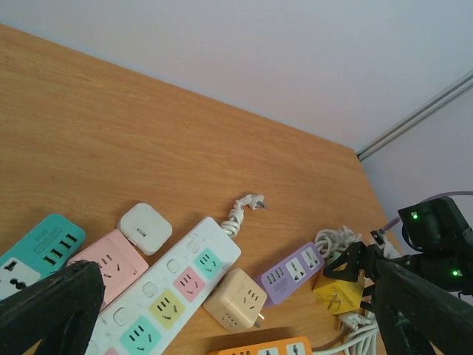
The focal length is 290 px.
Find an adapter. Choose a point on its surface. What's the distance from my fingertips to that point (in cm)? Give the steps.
Where the fingertips would meet: at (236, 277), depth ~ 9.5 cm
Adapter: at (235, 302), depth ~ 36.2 cm
Forward = object depth - fingertip depth = 36.2 - 9.5 = 26.7 cm
Right of the fingertips ~ 0.1 cm
Down from the fingertips ~ 12.6 cm
Total distance = sqrt(forward**2 + right**2 + down**2) = sqrt(26.7**2 + 0.1**2 + 12.6**2) = 29.5 cm
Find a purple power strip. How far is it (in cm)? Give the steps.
Pixel: (284, 277)
Edge pixels: (280, 262), (297, 288)
Span in pixels = sqrt((297 - 280)**2 + (288 - 262)**2) = 31 px
Actual span ~ 4.9 cm
Distance = focal length * actual span / span in pixels = 290 * 4.9 / 31 = 45.8 cm
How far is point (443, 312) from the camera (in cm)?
6.2
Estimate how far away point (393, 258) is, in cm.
46.2
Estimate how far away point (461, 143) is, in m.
0.746
